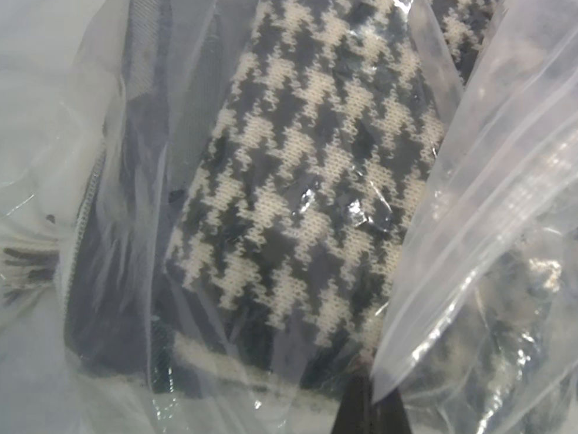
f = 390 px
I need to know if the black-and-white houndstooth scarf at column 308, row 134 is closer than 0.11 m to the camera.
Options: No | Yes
No
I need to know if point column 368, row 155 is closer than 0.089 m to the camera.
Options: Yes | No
No
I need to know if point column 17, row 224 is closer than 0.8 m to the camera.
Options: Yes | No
Yes
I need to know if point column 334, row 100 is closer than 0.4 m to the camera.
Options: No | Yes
Yes
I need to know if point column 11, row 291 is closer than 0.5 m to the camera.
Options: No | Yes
Yes
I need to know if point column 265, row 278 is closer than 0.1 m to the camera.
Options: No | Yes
No
